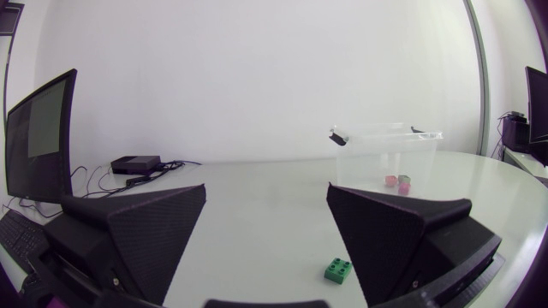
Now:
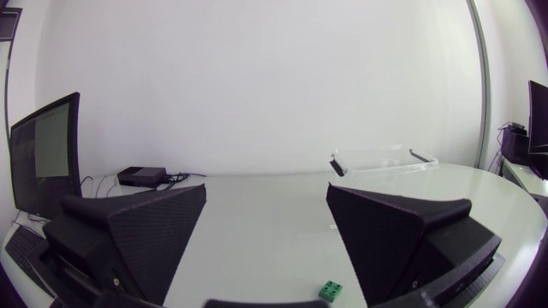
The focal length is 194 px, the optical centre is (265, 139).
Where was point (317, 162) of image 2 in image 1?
[315, 148]
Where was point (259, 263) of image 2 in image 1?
[255, 243]
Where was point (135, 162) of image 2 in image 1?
[129, 151]
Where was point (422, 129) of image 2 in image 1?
[421, 116]
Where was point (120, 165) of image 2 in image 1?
[113, 155]
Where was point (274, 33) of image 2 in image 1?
[270, 20]
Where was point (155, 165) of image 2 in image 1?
[149, 154]
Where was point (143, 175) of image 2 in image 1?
[136, 162]
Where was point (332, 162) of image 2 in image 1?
[332, 136]
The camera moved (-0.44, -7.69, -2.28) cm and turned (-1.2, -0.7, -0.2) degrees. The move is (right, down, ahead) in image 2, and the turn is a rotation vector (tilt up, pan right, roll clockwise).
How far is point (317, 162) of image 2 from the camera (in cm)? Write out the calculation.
Same point in image 1: (315, 148)
Lens distortion: small
Without the rotation = (315, 148) rotated by (1.2, 0.7, 0.2) degrees = (317, 144)
Disparity in y = 144 - 162 = -18 px
Pixels from centre = 144 - 139 = 5 px
Depth = (focal length * move down - pixels from centre * move ahead) / disparity = (194 * (-7.69) - 5 * (-2.28)) / (-18) = (-1491.86 - (-11.4)) / (-18) = -1480.46 / (-18) = 82.2 cm
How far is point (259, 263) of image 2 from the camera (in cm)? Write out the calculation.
Same point in image 1: (255, 243)
Lens distortion: too large to triangulate
Depth by eye ≈ 35.3 cm
